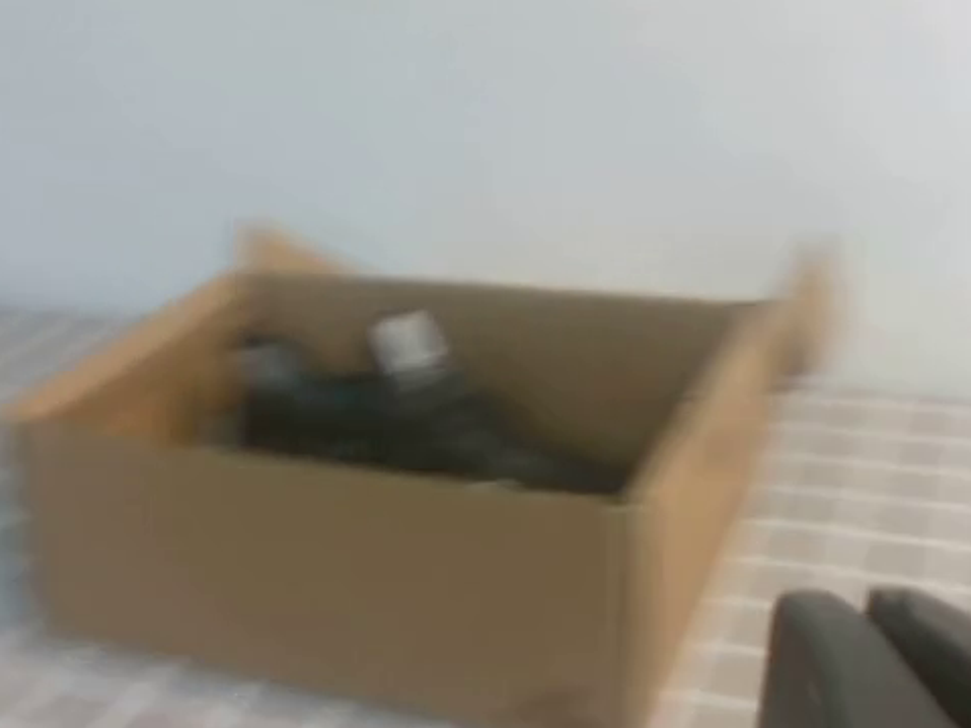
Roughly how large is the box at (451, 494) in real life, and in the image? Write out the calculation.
Physical size ~ 35.0 cm
Edges: (20, 472), (736, 509)
Size in the image = sqrt((736 - 20)**2 + (509 - 472)**2) = 717 px
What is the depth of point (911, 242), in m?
0.75
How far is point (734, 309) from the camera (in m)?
0.62
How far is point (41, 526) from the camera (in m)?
0.60
